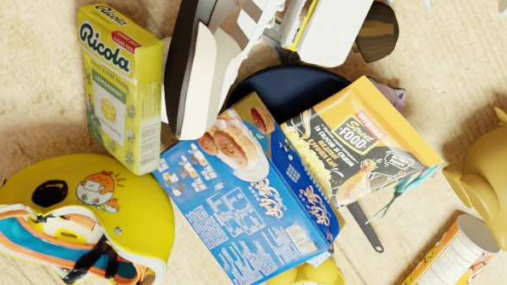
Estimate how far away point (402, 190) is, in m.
1.020
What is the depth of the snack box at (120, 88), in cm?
91.3
